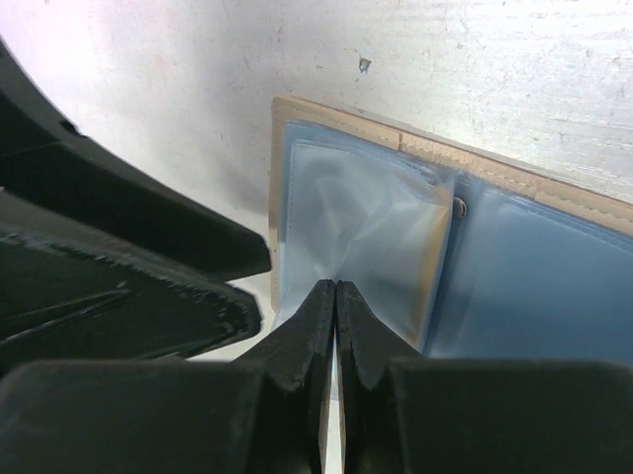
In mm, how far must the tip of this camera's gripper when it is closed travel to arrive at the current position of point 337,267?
9

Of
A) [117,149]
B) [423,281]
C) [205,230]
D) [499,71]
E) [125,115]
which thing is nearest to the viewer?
[499,71]

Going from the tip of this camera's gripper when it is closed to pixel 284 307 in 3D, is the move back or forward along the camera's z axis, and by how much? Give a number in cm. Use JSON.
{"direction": "forward", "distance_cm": 3.1}

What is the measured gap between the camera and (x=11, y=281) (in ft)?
0.352

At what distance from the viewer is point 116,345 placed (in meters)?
0.120

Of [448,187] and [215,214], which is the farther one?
[215,214]

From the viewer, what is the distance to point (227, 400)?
0.032 metres

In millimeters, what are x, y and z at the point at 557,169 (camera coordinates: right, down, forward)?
(60, -17, 103)

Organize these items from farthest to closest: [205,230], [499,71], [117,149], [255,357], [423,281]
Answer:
[117,149]
[205,230]
[423,281]
[499,71]
[255,357]

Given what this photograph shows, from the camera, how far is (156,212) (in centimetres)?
15.0

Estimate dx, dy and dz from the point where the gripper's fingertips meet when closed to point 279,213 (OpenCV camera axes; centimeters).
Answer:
(-2.1, -2.7, 2.2)

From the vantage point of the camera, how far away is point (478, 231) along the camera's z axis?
11.7 cm

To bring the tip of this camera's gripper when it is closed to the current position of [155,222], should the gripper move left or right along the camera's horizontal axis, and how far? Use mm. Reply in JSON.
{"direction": "left", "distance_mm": 62}

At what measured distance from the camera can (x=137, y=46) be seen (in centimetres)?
24.2

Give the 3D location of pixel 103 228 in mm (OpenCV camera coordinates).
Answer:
(-72, -3, 150)

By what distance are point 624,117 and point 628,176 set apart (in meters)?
0.013

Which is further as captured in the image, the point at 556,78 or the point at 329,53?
the point at 329,53

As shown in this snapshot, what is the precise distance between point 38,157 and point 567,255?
15.7cm

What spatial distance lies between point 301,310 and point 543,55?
86 millimetres

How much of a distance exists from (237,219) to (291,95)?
0.077 metres

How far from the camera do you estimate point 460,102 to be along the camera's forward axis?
116 mm

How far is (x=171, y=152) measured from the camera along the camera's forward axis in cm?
25.0

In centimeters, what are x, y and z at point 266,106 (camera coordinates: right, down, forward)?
(-2.0, -5.4, 17.7)

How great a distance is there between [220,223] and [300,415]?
0.114 meters

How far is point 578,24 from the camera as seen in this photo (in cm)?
9.1

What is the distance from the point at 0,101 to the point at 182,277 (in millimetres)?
80

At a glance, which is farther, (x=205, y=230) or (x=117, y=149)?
(x=117, y=149)
